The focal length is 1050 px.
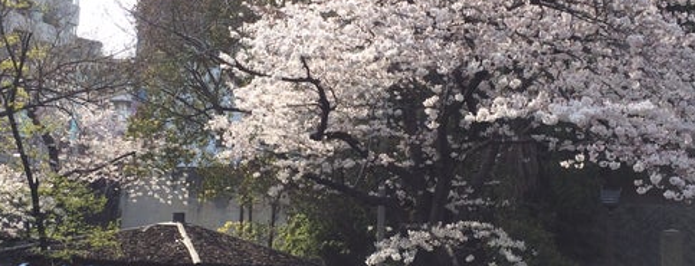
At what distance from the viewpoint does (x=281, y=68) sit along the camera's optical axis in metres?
15.3

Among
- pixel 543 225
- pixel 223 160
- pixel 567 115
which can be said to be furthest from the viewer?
pixel 543 225

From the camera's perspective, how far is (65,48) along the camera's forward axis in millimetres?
19599

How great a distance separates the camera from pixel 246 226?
86.7 ft

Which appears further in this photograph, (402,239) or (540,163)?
(540,163)

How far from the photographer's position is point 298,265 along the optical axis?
17.0 meters

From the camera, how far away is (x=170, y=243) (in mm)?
16661

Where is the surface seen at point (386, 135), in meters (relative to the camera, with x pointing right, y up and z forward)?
(0.62, -0.05, 16.85)

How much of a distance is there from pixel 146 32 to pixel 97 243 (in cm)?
1439

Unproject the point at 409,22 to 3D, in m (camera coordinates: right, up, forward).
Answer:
(0.82, 1.46, 13.96)

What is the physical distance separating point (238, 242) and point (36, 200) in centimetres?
554

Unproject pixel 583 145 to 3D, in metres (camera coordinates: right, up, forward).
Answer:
(3.17, -0.17, 14.19)

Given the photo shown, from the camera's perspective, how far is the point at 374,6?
1467 cm

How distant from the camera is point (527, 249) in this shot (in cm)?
2217

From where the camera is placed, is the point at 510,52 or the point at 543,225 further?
the point at 543,225

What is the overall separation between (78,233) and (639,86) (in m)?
7.39

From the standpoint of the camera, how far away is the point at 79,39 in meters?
22.2

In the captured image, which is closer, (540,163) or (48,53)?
(48,53)

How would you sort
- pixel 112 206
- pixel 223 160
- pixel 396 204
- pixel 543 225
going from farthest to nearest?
pixel 112 206, pixel 543 225, pixel 223 160, pixel 396 204

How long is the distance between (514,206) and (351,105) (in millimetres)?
7291

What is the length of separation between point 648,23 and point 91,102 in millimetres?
7453

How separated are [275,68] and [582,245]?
38.9 ft

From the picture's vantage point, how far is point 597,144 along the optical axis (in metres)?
13.8
